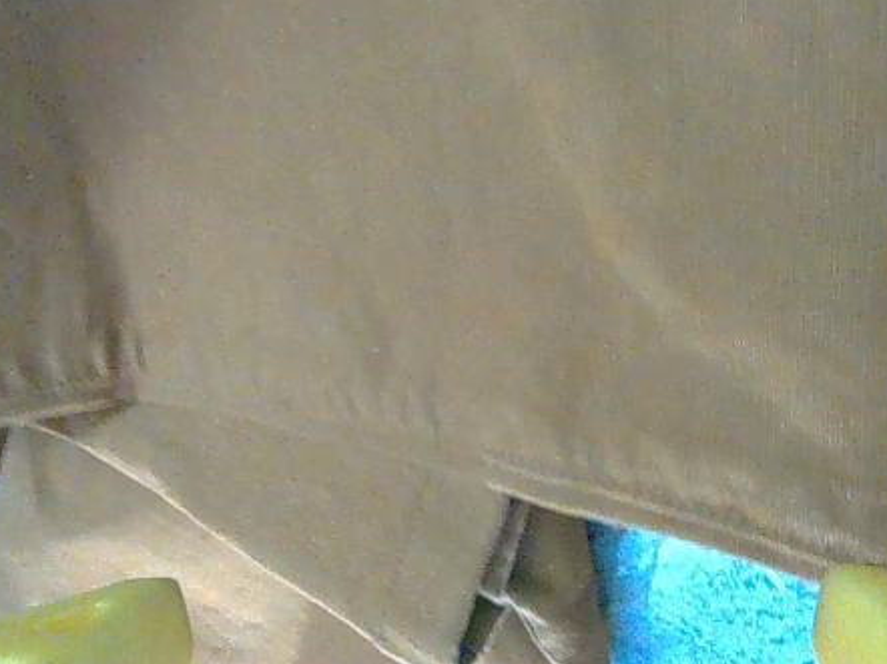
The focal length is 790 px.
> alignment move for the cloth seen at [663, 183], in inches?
right: 1.0 and up: 1.5
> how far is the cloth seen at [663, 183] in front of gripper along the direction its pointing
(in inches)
1.9
